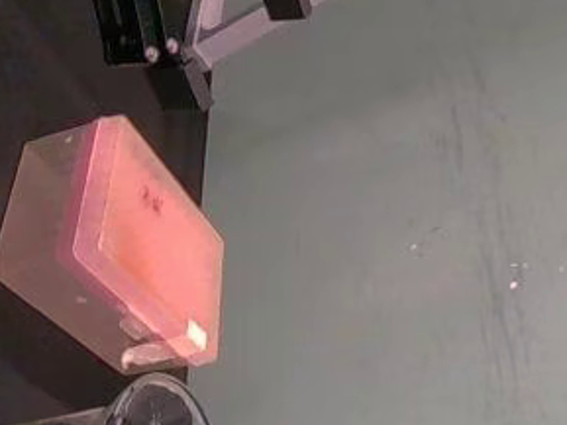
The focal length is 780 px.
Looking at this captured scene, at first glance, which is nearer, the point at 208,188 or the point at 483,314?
the point at 483,314

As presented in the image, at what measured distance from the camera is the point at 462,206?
921mm

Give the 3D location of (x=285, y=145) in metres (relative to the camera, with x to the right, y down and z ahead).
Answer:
(0.005, -0.092, 1.089)

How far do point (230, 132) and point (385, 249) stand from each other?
0.334 m

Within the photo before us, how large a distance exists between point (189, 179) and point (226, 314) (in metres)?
0.419

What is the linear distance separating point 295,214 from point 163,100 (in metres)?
0.730

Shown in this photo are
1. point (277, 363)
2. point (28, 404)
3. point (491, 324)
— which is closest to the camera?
point (28, 404)

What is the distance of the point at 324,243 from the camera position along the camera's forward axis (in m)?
0.971

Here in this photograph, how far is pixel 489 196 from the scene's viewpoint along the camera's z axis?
0.915 meters

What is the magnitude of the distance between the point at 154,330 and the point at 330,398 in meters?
0.492

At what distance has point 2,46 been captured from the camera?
16.42 inches

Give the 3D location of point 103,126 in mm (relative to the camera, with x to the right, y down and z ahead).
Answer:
(-86, -42, 395)

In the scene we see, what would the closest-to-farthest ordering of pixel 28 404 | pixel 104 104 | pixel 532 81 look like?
pixel 28 404 → pixel 104 104 → pixel 532 81

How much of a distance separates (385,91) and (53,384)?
0.770m

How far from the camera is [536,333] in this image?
797mm

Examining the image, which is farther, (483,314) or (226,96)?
(226,96)

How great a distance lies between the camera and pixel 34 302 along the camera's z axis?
0.386 m

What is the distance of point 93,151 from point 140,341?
0.325 ft

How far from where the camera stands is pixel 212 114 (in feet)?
3.878

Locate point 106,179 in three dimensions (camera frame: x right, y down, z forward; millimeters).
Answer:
(-80, -15, 375)

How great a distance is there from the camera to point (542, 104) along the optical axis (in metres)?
0.959

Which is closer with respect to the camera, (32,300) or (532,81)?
(32,300)

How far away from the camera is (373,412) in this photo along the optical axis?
0.825 metres
